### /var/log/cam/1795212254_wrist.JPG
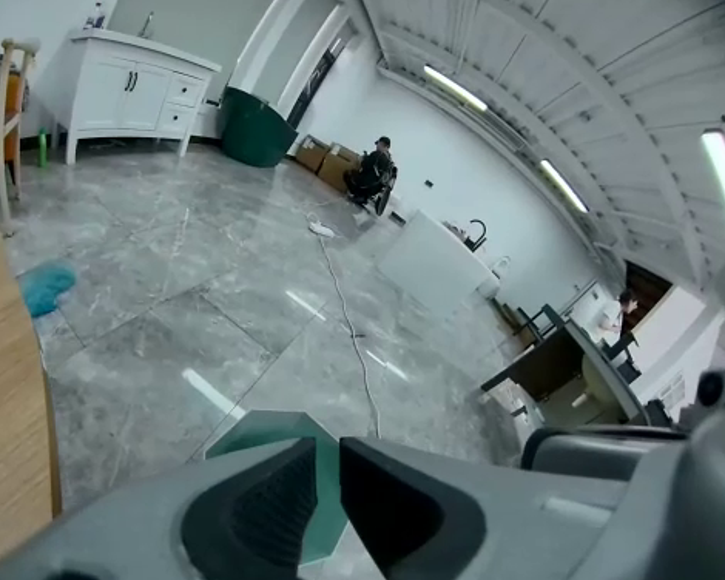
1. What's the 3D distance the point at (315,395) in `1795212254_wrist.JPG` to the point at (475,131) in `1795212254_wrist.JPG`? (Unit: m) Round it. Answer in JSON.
{"answer_m": 5.5}
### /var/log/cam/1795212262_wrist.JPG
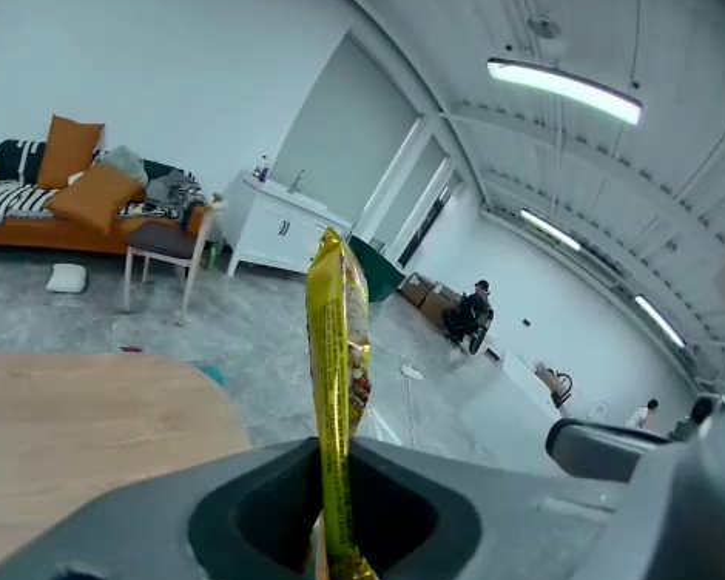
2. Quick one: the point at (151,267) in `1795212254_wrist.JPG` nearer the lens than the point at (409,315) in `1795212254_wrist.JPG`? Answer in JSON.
{"answer": true}
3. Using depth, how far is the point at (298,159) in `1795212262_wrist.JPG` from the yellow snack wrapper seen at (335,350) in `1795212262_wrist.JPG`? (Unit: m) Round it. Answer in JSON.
{"answer_m": 2.5}
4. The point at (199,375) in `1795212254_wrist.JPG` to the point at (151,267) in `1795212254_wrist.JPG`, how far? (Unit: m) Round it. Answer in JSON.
{"answer_m": 0.5}
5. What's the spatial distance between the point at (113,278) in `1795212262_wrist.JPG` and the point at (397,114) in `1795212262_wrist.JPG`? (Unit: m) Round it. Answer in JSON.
{"answer_m": 3.3}
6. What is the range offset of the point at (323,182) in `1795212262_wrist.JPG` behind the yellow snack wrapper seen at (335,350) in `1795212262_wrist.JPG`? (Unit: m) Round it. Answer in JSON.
{"answer_m": 2.4}
